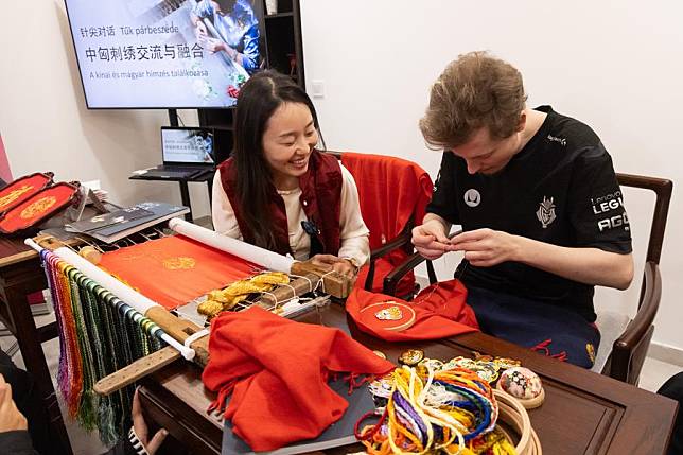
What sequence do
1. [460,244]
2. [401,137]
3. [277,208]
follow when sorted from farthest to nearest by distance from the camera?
[401,137]
[277,208]
[460,244]

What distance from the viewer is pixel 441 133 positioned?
1.03 meters

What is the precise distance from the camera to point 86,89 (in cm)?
311

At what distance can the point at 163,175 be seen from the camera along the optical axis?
302 centimetres

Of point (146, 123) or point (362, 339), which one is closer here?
point (362, 339)

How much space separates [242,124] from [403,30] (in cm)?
136

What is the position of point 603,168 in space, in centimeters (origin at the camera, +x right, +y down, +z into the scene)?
(60, -13, 112)

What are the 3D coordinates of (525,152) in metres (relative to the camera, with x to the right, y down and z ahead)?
(0.45, -0.18, 1.20)

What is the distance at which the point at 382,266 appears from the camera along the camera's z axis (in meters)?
1.69

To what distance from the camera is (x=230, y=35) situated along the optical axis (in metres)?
2.64

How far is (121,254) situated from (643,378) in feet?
6.68

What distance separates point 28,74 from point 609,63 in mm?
3080

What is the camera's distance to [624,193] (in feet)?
6.49

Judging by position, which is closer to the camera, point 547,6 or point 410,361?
point 410,361

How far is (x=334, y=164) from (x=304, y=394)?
0.96 metres

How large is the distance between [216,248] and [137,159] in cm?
255

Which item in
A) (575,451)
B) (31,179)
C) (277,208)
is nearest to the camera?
(575,451)

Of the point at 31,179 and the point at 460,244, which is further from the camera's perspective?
the point at 31,179

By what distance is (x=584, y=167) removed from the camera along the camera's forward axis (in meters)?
1.13

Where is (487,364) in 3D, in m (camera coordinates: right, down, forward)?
(0.24, 0.22, 0.80)

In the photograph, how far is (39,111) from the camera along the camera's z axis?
3.01m

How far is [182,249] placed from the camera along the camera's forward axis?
1.37m

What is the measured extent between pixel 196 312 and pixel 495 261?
643mm
